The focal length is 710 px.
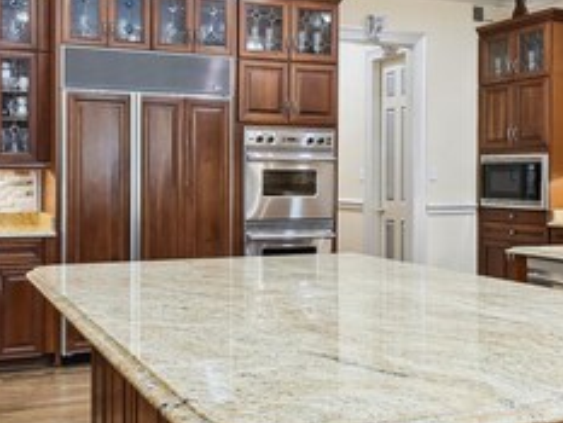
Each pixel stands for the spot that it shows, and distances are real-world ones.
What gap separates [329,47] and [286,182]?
1088 mm

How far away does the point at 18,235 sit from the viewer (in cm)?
443

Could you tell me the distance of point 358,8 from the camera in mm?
6165

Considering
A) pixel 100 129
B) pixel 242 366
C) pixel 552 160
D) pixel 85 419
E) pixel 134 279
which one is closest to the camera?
pixel 242 366

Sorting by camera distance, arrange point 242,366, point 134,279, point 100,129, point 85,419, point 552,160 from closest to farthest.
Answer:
point 242,366 < point 134,279 < point 85,419 < point 100,129 < point 552,160

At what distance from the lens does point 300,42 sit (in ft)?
17.1

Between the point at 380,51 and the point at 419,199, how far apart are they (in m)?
1.74

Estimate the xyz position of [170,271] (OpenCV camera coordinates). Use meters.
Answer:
(-0.41, 0.21, 2.59)

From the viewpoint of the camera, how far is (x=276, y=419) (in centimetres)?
105

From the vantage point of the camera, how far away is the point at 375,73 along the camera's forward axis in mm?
7335

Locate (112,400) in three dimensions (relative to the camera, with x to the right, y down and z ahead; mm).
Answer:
(-619, 672, 2574)

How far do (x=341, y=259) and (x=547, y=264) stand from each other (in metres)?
1.24

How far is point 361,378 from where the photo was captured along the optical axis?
50.4 inches

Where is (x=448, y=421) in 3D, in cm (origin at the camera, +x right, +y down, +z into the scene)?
(24, 30, 110)

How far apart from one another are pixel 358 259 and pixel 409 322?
1.27 meters

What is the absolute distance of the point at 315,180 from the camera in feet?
17.3

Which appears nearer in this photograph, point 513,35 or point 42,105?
point 42,105

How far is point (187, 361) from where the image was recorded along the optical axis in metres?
1.34

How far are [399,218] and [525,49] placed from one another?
1.85 m

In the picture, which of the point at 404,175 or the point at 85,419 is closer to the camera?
the point at 85,419

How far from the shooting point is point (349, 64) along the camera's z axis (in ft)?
28.1

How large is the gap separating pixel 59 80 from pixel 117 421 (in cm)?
262
